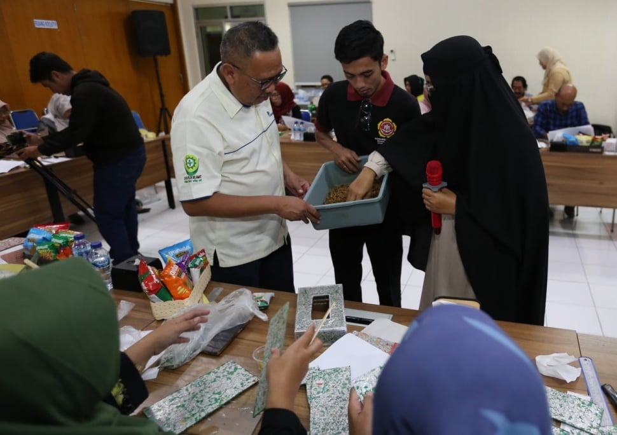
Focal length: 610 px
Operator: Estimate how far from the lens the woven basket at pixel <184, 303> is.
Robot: It's roughly 195.6 cm from the lens.
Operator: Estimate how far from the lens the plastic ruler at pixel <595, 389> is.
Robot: It's roughly 155.7 cm from the lens.
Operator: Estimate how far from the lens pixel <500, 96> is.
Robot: It's roughly 185.2 cm from the lens.
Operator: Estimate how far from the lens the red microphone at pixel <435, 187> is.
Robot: It's roughly 199.1 cm from the lens.
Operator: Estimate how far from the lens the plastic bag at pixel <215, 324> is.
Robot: It's roughly 184.1 cm from the lens.
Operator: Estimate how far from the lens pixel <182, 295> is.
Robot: It's roughly 197.3 cm from the lens.
